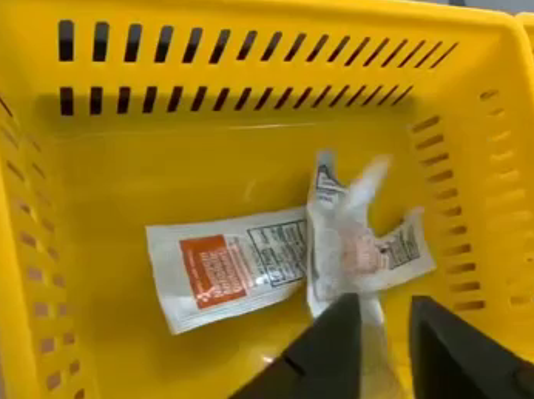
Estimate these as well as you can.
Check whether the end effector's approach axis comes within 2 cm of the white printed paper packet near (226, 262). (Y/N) N.
